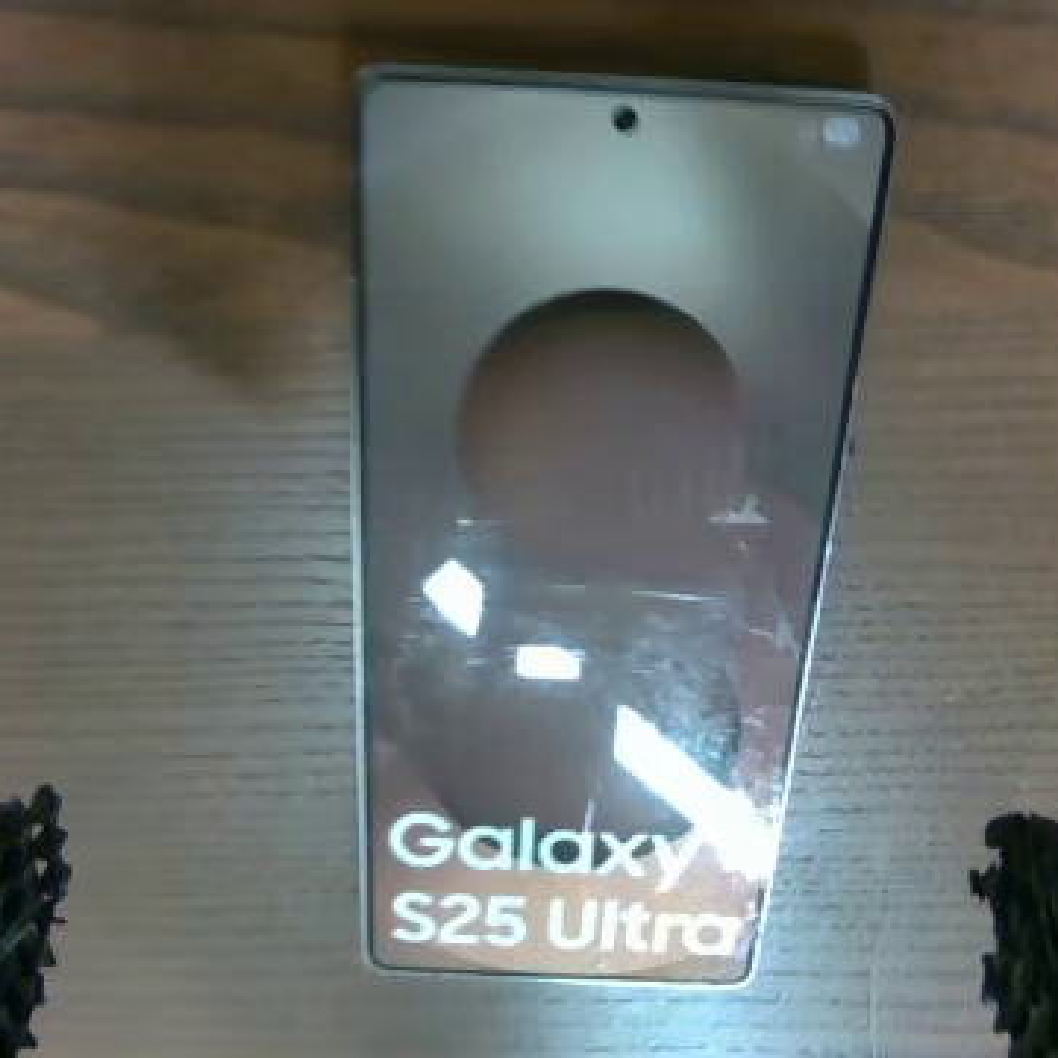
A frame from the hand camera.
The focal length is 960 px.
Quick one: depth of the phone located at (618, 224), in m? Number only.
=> 0.139
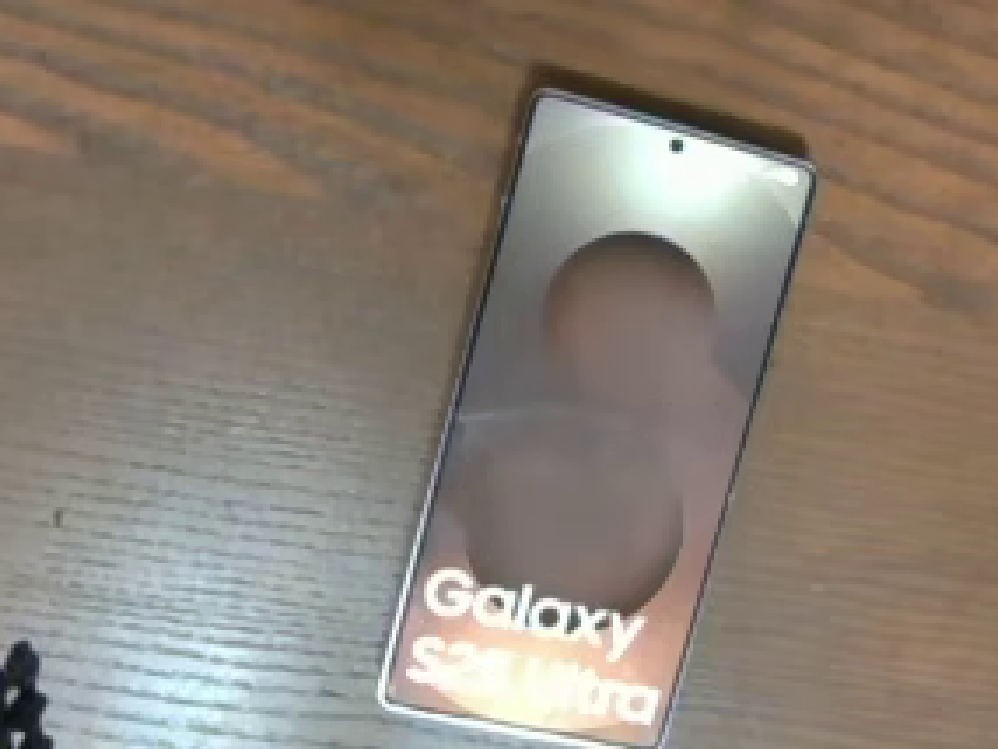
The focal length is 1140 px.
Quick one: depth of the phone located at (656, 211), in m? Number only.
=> 0.290
